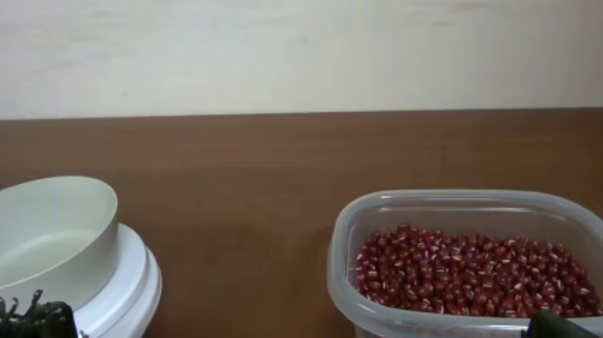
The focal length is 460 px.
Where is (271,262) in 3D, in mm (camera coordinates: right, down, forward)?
(-25, 75, 374)

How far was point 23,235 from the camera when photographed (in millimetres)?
338

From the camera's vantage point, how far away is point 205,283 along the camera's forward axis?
1.175 feet

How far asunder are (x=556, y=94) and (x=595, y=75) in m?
0.047

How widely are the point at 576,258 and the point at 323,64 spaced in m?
0.399

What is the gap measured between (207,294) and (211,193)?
14.5cm

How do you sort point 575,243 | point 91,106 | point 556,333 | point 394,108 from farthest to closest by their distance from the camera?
point 91,106 → point 394,108 → point 575,243 → point 556,333

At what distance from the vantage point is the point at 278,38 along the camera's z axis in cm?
58.9

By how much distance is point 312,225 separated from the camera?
1.357 ft

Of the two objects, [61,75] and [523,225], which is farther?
[61,75]

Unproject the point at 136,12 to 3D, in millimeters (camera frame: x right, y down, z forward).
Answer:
(-215, -205, 594)

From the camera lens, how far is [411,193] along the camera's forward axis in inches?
12.20

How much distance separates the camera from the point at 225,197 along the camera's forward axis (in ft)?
1.524

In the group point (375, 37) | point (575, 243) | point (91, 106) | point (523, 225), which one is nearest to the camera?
point (575, 243)

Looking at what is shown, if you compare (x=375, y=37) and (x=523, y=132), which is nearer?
(x=523, y=132)

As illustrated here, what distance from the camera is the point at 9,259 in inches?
12.94

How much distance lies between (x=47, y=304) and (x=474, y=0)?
1.720ft

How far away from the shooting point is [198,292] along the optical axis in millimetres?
351

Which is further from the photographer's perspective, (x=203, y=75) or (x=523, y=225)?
(x=203, y=75)

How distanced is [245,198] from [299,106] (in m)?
0.214

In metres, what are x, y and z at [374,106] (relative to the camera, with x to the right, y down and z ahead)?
(0.098, -0.084, 0.618)

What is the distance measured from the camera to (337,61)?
594 mm

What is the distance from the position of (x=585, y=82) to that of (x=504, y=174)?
217 mm
